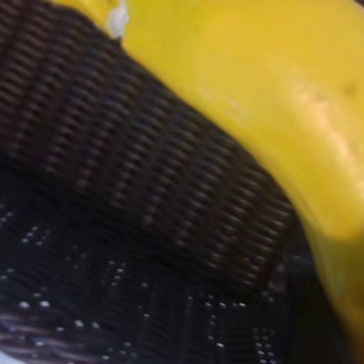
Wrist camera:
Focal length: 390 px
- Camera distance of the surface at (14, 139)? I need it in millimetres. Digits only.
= 217
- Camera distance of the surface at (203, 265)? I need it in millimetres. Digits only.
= 212
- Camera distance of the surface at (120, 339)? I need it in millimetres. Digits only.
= 148
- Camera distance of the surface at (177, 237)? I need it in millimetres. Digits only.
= 216
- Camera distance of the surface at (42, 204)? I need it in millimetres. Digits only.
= 193
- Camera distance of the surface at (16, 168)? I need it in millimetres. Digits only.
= 208
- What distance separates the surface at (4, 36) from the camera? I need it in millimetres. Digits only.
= 219
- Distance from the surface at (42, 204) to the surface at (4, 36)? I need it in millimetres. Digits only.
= 99
